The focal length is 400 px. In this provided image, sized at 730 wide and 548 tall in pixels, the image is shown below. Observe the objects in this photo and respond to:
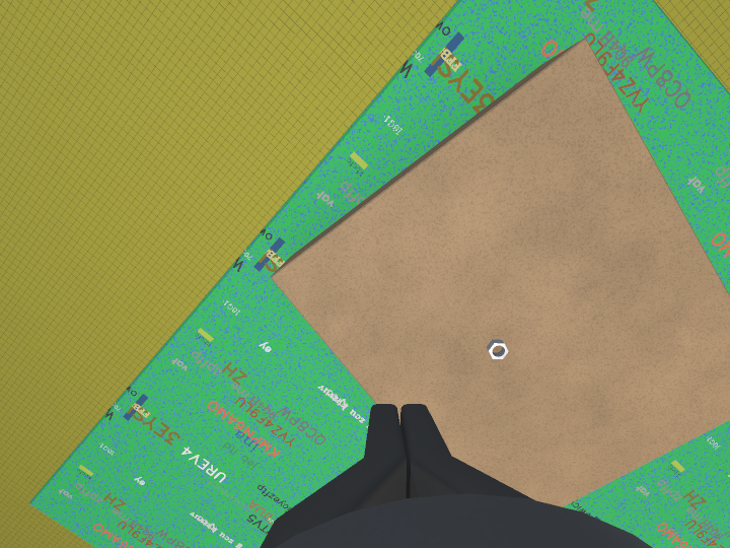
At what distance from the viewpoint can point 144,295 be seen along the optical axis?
104.9 centimetres

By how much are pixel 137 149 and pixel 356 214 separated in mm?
955

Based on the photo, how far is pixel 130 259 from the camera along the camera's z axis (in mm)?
1023

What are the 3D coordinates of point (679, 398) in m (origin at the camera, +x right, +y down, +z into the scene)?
(0.182, 0.072, 0.229)

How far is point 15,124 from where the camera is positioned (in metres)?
0.944

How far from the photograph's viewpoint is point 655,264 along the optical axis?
209mm

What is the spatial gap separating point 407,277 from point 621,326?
0.121 meters

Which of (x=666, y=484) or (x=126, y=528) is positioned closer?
(x=666, y=484)

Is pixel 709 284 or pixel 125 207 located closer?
pixel 709 284

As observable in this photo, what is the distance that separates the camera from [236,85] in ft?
2.967

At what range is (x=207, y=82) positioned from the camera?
2.969 feet

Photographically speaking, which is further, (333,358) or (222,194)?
(222,194)

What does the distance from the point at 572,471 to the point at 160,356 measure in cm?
28.9

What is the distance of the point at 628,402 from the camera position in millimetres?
231

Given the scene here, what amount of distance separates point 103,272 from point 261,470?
3.110 ft

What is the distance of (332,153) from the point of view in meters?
0.251

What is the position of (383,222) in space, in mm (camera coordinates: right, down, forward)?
(10, -27, 208)
